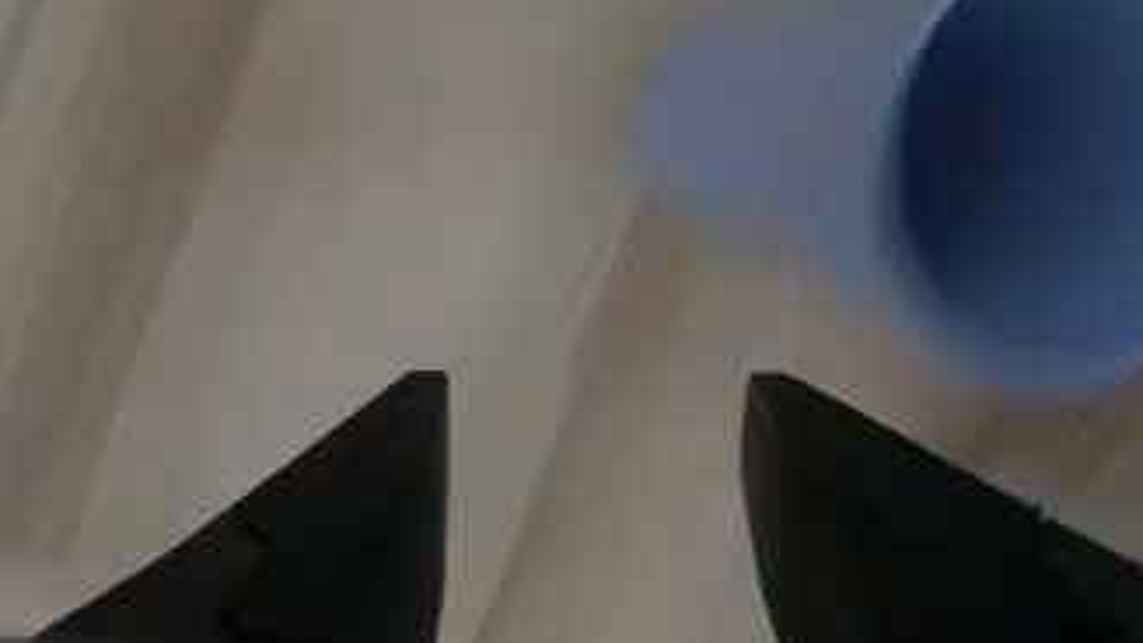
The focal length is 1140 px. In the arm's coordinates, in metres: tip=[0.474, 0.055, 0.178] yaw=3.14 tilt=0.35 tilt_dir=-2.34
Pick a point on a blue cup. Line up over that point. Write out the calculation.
Blue cup: at (983, 124)
Where the gripper would land: (371, 245)
Offset right in the picture: about 0.135 m
Offset up in the picture: about 0.030 m
Picture right, in the arm's axes = (cos(yaw), sin(yaw)) = (cos(3.14), sin(3.14)) = (-1.000, 0.002)
Picture up, in the arm's axes = (-sin(yaw), cos(yaw)) = (-0.002, -1.000)
Move = offset right * picture right + offset up * picture up = 0.135 * (-1.000, 0.002) + 0.030 * (-0.002, -1.000) = (-0.135, -0.030) m
New position = tip + move = (0.474, 0.055) + (-0.135, -0.030) = (0.339, 0.025) m
Distance to move = sqrt((-0.135)^2 + (-0.030)^2) = 0.138 m
Lined up before the move (within 0.02 m)? 0.138 >= 0.02, so no
